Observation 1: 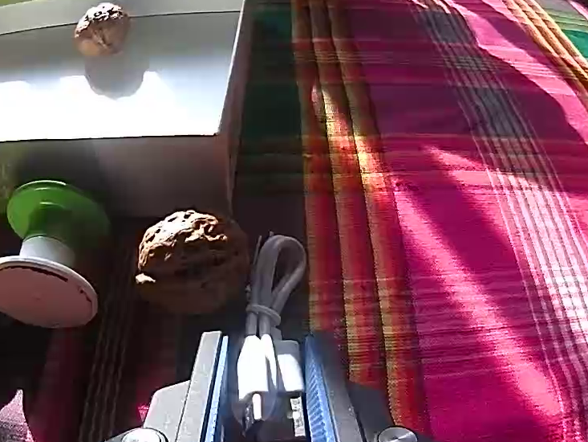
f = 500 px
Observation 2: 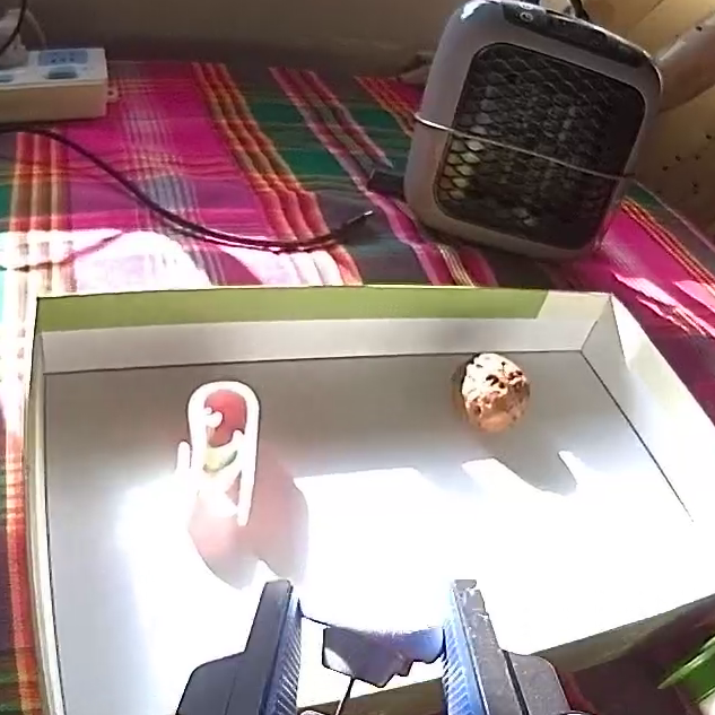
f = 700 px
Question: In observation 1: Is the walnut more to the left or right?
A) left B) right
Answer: A)

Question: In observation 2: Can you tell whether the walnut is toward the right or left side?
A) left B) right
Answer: B)

